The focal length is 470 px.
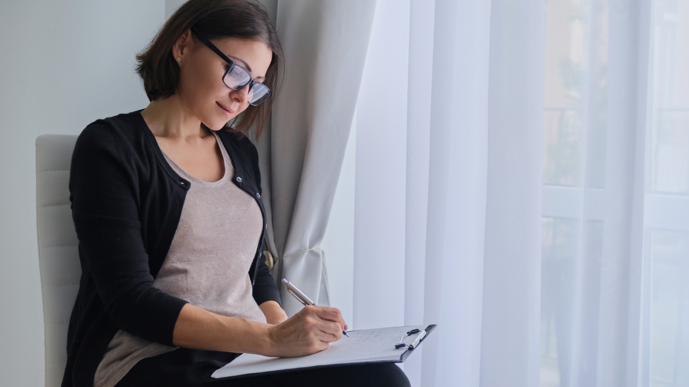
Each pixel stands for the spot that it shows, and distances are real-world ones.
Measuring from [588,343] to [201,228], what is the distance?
2.76ft

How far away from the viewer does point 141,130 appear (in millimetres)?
1016

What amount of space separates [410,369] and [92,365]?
0.76m

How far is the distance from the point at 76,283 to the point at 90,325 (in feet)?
0.48

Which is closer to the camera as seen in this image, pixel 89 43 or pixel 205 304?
pixel 205 304

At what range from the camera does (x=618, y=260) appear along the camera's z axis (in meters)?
0.93

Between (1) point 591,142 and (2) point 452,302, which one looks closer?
(1) point 591,142

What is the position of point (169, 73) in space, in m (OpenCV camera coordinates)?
(-0.41, -0.28, 1.12)

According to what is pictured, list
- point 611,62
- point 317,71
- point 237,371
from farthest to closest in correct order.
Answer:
1. point 317,71
2. point 611,62
3. point 237,371

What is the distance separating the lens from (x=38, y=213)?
1.02 metres

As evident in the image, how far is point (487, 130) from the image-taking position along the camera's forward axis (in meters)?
1.10

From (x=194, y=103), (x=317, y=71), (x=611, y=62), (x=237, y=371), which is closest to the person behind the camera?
(x=237, y=371)

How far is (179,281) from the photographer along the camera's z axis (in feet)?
3.17

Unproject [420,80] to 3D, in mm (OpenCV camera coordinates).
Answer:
(193, -288, 1208)

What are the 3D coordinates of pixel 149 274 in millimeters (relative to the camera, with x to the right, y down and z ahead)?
(-368, 153, 897)

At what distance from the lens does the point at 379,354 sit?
0.77m

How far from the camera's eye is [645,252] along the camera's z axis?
0.92 m

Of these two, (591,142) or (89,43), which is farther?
(89,43)

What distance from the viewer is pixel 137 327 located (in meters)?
0.87

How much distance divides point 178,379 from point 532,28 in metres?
0.98

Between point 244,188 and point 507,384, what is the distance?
0.74 m

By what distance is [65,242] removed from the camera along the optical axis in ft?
3.40

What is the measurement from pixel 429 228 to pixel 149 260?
2.09 feet
